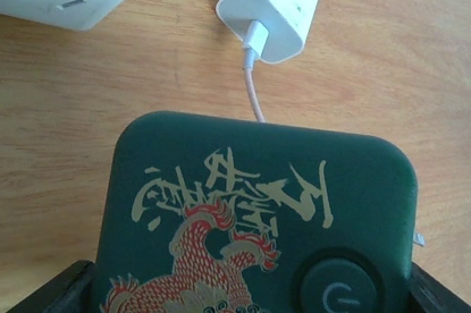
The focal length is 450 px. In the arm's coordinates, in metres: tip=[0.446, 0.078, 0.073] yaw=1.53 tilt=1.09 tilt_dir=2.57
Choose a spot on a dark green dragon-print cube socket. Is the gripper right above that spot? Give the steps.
Dark green dragon-print cube socket: at (251, 278)
Spot straight below the gripper: (242, 285)
Gap right in the image ≈ -0.010 m (measured parallel to the ground, though from here the point appears right of the landing spot)
Gap up in the image ≈ 0.000 m
Image right, in the arm's axes = (cos(yaw), sin(yaw)) = (cos(1.53), sin(1.53)) = (0.041, 0.999)
Image up, in the arm's axes = (-sin(yaw), cos(yaw)) = (-0.999, 0.041)
Move = gap right × image right + gap up × image up = -0.010 × (0.041, 0.999) + 0.000 × (-0.999, 0.041) = (0.000, -0.010) m
New position = tip + move = (0.446, 0.078) + (0.000, -0.010) = (0.446, 0.068) m
Distance to move = √(0.000² + (-0.010)²) = 0.010 m
Lined up (within 0.02 m)? 0.010 < 0.02, so yes
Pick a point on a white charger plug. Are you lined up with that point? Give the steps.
White charger plug: at (269, 0)
Spot straight below the gripper: (242, 285)
Gap right in the image ≈ 0.043 m
Gap up in the image ≈ 0.120 m
Image right, in the arm's axes = (cos(yaw), sin(yaw)) = (cos(1.53), sin(1.53)) = (0.041, 0.999)
Image up, in the arm's axes = (-sin(yaw), cos(yaw)) = (-0.999, 0.041)
Move = gap right × image right + gap up × image up = 0.043 × (0.041, 0.999) + 0.120 × (-0.999, 0.041) = (-0.118, 0.048) m
New position = tip + move = (0.446, 0.078) + (-0.118, 0.048) = (0.328, 0.126) m
Distance to move = √((-0.118)² + 0.048²) = 0.127 m
Lined up (within 0.02 m)? 0.127 ≥ 0.02, so no
